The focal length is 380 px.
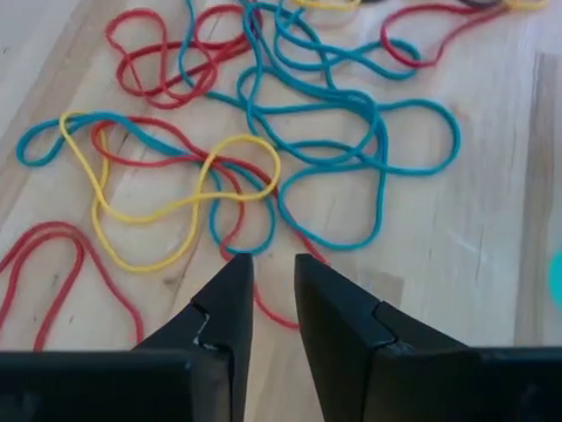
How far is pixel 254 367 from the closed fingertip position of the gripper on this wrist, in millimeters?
58

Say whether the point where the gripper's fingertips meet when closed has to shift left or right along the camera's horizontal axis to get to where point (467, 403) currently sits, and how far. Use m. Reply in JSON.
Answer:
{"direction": "right", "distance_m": 0.020}

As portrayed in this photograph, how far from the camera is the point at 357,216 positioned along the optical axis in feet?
0.558

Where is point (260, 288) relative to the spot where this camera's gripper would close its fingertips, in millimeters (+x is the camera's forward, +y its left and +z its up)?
(48, 9, -14)

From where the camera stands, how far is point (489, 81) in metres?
0.197

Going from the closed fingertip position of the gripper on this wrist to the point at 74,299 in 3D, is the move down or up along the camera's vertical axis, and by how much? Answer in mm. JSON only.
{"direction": "down", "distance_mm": 19}

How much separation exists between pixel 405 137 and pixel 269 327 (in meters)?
0.107

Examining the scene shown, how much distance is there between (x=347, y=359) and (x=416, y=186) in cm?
12.0

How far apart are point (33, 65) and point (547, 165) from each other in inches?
10.27

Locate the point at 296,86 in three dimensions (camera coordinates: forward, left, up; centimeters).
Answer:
(19.1, -0.7, 6.2)

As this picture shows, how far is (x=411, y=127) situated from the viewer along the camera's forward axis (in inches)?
7.36

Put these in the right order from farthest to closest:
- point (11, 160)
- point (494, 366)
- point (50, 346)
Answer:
point (11, 160)
point (50, 346)
point (494, 366)

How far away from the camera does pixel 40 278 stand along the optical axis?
0.155 m

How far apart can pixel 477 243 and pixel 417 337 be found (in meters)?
0.119

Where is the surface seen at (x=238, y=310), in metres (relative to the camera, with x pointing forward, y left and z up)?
(0.071, 0.008, -0.018)

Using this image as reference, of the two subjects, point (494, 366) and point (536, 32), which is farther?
point (536, 32)

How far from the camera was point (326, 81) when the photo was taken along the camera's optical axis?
0.194 meters

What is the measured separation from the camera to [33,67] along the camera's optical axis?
19.3 centimetres

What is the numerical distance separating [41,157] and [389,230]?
0.166m

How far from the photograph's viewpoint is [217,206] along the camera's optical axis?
169mm

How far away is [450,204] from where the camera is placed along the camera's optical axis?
0.174 meters

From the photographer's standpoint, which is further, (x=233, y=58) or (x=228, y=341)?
(x=233, y=58)

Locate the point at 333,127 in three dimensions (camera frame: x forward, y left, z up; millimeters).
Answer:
(185, -24, 40)

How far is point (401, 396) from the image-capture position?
2.20 inches

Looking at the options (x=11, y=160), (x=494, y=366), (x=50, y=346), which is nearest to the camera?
(x=494, y=366)

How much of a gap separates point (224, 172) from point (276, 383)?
0.297ft
